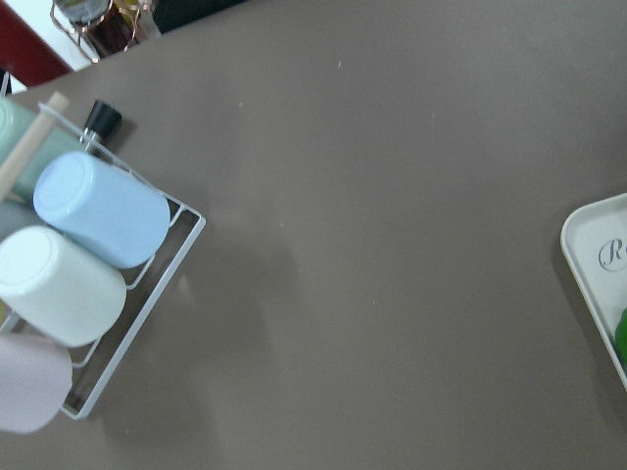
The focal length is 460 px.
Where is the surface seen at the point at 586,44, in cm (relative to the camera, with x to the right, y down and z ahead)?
(28.5, -20.2, 47.4)

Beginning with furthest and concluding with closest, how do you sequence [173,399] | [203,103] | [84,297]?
[203,103]
[173,399]
[84,297]

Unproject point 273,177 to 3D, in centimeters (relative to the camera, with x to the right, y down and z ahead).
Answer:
(-4.3, -6.4, 48.7)

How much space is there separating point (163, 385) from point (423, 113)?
1.252 feet

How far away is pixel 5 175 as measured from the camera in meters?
0.330

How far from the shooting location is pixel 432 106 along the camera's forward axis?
0.481 metres

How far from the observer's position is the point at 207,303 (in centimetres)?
45.8

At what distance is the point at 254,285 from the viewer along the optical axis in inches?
17.96

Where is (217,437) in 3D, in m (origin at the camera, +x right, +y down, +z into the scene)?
(-0.088, 0.184, 0.420)

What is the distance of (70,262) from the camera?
1.110ft

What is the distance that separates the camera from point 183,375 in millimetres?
441

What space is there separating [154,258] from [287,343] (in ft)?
0.555

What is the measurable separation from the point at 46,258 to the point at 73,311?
1.98 inches

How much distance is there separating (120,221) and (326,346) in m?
0.212

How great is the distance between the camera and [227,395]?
42.9cm

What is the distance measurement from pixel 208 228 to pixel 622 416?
414 millimetres

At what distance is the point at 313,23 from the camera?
533mm

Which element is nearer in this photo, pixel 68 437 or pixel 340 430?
pixel 340 430

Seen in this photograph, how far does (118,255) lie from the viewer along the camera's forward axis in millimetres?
375

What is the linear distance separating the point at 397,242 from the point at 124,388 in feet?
0.994

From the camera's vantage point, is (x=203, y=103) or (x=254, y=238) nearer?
(x=254, y=238)

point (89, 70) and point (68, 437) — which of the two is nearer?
point (68, 437)

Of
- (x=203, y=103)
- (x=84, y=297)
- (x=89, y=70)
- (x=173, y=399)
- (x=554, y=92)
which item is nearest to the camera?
(x=84, y=297)
